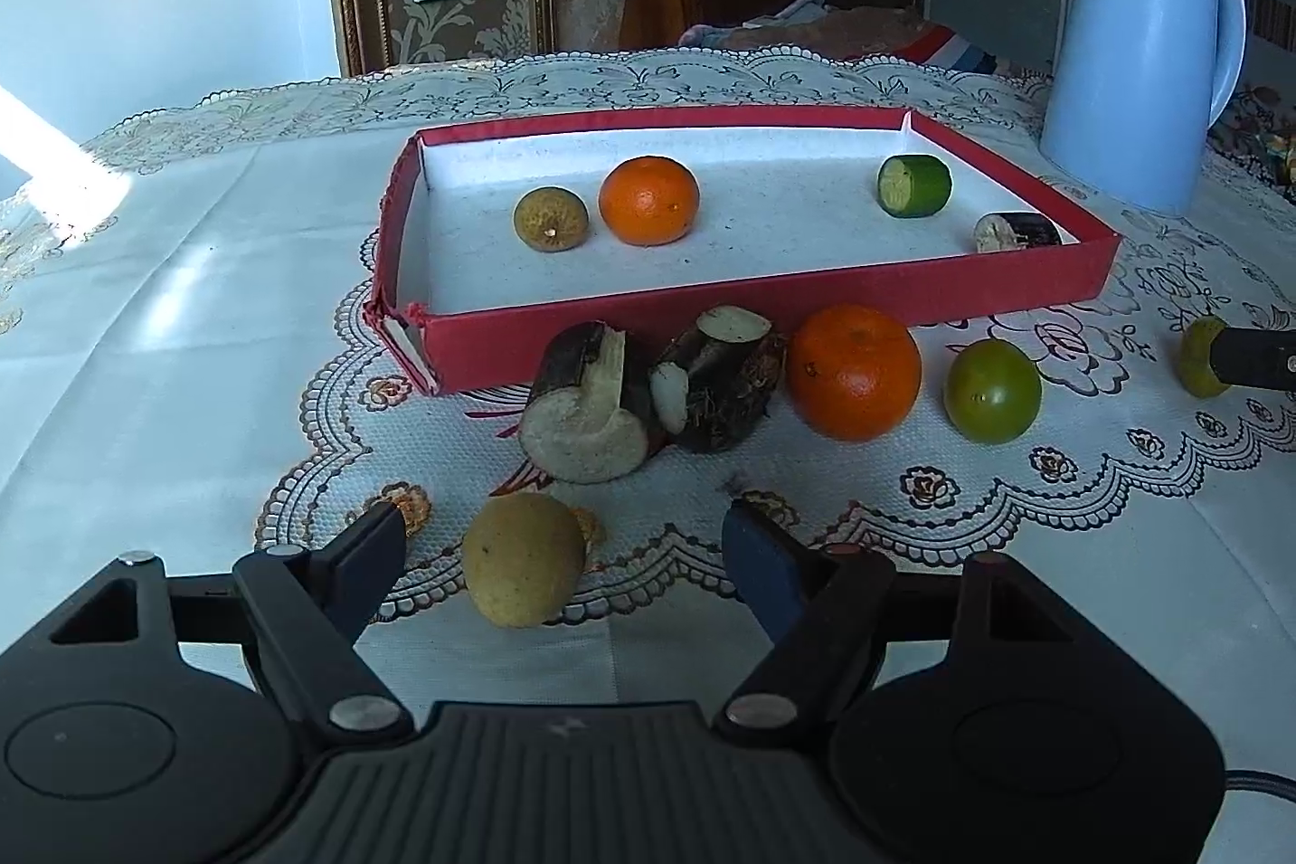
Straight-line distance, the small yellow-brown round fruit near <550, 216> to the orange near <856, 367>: 14.4 cm.
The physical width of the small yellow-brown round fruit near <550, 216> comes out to 3.1 cm.
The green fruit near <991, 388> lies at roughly 17.6 cm from the camera.
